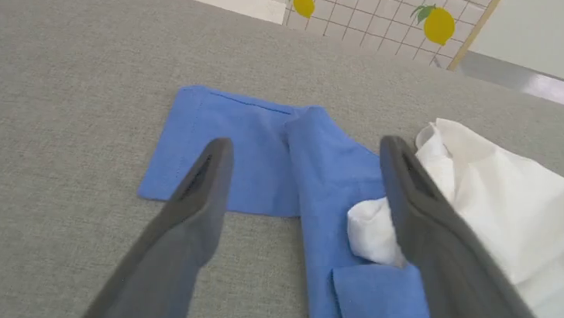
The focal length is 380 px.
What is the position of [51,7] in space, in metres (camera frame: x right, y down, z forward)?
(-0.220, -0.144, 0.352)

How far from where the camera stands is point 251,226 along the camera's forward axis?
0.802ft

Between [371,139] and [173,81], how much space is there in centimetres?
17.3

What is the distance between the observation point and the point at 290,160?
281mm

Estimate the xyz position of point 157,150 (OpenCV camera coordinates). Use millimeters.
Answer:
(-85, -6, 262)

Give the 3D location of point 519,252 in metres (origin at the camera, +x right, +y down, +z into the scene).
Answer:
(0.155, 0.061, 0.251)

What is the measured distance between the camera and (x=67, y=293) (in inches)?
7.92

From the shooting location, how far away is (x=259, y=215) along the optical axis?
0.250 meters

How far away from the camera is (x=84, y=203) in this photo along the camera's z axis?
232 mm

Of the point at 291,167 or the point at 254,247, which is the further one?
the point at 291,167

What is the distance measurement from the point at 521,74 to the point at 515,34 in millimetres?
164

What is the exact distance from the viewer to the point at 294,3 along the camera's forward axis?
0.902 meters

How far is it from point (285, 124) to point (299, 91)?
0.057m

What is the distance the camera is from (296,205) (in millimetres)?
259

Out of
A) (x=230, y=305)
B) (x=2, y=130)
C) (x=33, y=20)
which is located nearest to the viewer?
(x=230, y=305)

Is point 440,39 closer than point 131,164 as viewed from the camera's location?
No

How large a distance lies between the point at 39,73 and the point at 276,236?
221mm

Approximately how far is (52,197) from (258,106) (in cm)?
15.6

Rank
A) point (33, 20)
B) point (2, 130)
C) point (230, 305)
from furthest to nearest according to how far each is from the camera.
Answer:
point (33, 20)
point (2, 130)
point (230, 305)

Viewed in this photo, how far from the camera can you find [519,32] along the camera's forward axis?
1089 mm

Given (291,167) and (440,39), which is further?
(440,39)

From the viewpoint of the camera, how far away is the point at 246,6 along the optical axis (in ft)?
2.803

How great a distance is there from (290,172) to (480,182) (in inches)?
5.48
